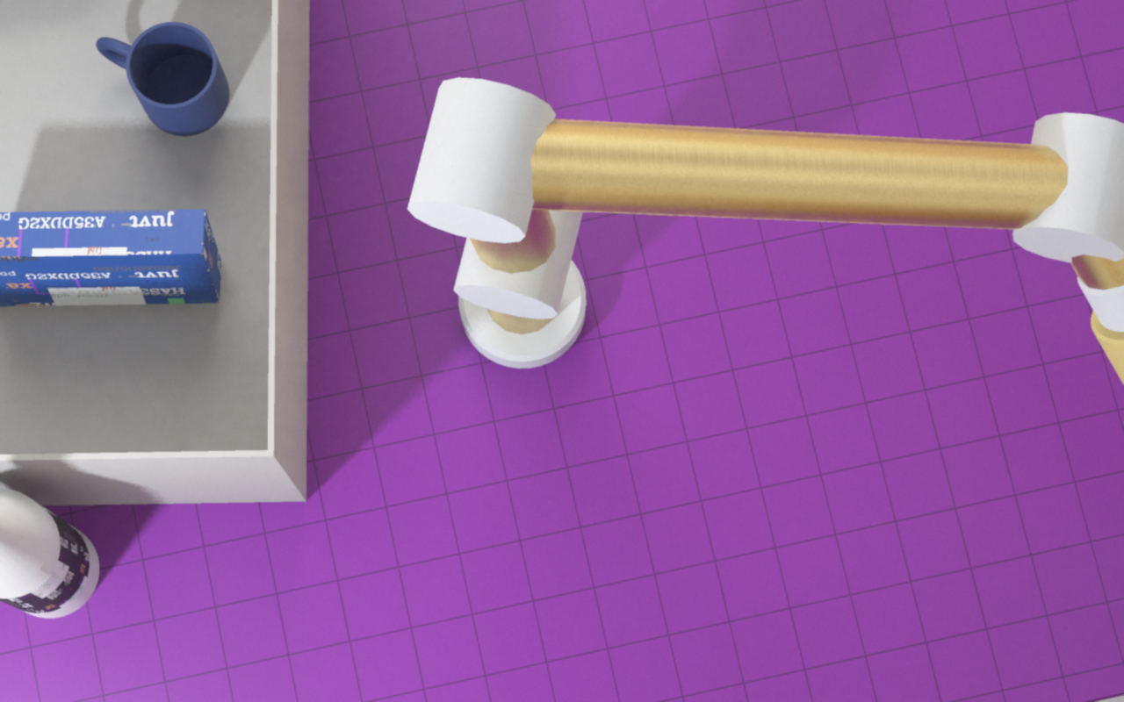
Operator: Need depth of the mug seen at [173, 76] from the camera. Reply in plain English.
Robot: Around 6.3 feet.
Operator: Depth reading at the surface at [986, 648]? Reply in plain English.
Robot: About 6.0 feet.
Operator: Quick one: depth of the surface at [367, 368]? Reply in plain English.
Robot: Close to 6.2 feet.
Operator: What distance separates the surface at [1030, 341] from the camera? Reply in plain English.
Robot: The depth is 6.2 feet.
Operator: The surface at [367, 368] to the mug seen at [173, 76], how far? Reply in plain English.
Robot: Around 1.0 feet.
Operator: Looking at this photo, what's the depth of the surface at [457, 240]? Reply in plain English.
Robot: 6.3 feet, roughly.
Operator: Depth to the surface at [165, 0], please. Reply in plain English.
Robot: That's 6.4 feet.
